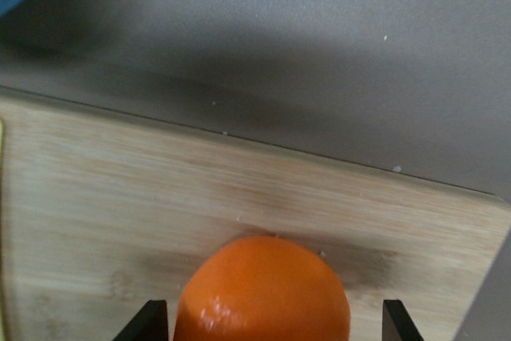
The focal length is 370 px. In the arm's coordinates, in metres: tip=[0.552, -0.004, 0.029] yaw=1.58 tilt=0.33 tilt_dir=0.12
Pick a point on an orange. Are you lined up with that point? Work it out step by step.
Orange: pixel (263, 322)
Going straight down, the gripper lands at: (276, 260)
Offset right in the picture ≈ -0.003 m
Offset up in the picture ≈ 0.025 m (as if seen from straight overhead; perspective puts the point's pixel below the landing spot)
Picture right, in the arm's axes = (cos(yaw), sin(yaw)) = (cos(1.58), sin(1.58)) = (-0.009, 1.000)
Picture up, in the arm's axes = (-sin(yaw), cos(yaw)) = (-1.000, -0.009)
Move = offset right × picture right + offset up × picture up = -0.003 × (-0.009, 1.000) + 0.025 × (-1.000, -0.009) = (-0.025, -0.003) m
New position = tip + move = (0.552, -0.004) + (-0.025, -0.003) = (0.527, -0.007) m
Length of the move = √((-0.025)² + (-0.003)²) = 0.025 m
Lined up (within 0.02 m)? 0.025 ≥ 0.02, so no
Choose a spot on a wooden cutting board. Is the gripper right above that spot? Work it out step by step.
Wooden cutting board: pixel (118, 202)
Going straight down, the gripper lands at: (276, 260)
Offset right in the picture ≈ -0.068 m
Offset up in the picture ≈ 0.045 m
Picture right, in the arm's axes = (cos(yaw), sin(yaw)) = (cos(1.58), sin(1.58)) = (-0.009, 1.000)
Picture up, in the arm's axes = (-sin(yaw), cos(yaw)) = (-1.000, -0.009)
Move = offset right × picture right + offset up × picture up = -0.068 × (-0.009, 1.000) + 0.045 × (-1.000, -0.009) = (-0.044, -0.068) m
New position = tip + move = (0.552, -0.004) + (-0.044, -0.068) = (0.508, -0.072) m
Length of the move = √((-0.044)² + (-0.068)²) = 0.081 m
Lined up (within 0.02 m)? 0.081 ≥ 0.02, so no
